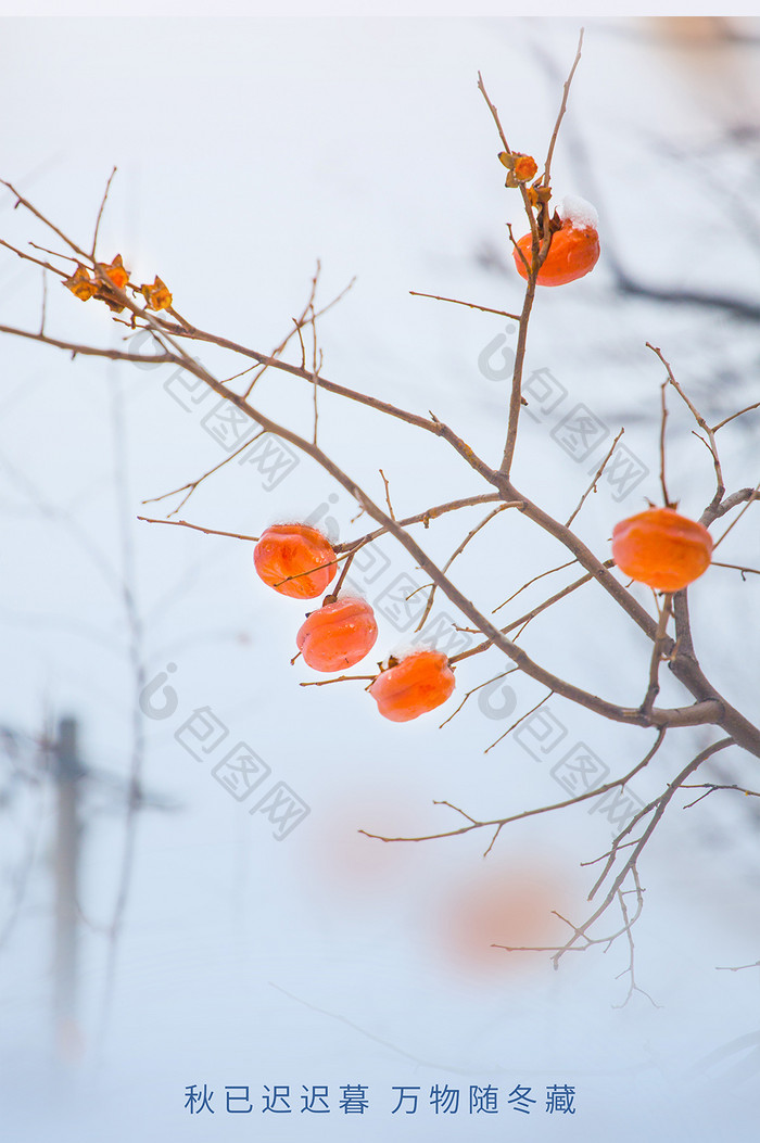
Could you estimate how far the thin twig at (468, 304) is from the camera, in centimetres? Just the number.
81.5
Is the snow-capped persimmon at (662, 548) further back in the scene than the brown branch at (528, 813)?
Nope
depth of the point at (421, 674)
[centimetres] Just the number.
81.1
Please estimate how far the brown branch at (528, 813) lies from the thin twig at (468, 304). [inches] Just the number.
13.7
